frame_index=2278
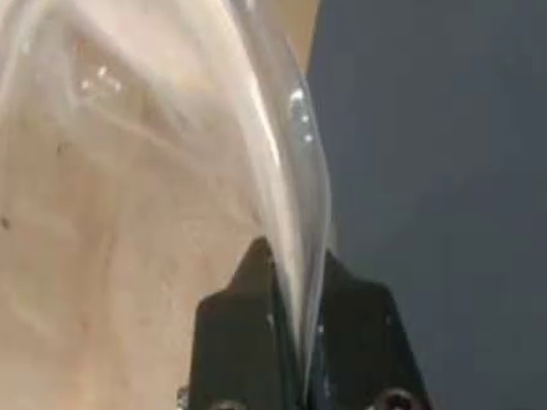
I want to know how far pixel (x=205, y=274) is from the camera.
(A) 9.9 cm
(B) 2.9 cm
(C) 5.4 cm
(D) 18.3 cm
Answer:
(D) 18.3 cm
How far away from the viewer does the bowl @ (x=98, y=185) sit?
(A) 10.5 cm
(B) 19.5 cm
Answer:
(B) 19.5 cm
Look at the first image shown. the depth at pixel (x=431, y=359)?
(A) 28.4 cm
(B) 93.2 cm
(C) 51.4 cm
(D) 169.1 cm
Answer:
(A) 28.4 cm
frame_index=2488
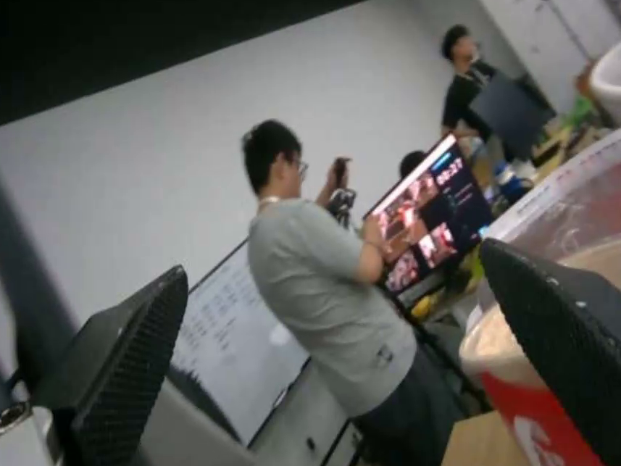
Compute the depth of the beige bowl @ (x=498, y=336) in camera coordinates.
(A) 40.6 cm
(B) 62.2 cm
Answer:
(A) 40.6 cm
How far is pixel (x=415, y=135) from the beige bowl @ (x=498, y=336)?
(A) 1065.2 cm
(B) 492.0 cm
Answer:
(B) 492.0 cm
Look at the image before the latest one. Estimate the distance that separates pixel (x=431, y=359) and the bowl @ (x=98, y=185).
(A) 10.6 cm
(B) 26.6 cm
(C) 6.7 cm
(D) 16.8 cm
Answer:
(D) 16.8 cm
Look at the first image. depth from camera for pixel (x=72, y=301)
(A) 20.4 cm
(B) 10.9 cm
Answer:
(A) 20.4 cm
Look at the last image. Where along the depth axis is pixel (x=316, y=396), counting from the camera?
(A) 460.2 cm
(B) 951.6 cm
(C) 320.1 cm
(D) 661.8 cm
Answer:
(C) 320.1 cm
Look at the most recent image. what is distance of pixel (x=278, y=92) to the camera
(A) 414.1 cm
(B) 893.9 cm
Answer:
(A) 414.1 cm
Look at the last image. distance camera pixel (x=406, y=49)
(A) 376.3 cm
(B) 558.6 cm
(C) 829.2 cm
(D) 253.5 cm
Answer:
(B) 558.6 cm
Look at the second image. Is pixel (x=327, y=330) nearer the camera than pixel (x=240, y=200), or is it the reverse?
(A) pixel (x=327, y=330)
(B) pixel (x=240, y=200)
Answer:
(A) pixel (x=327, y=330)
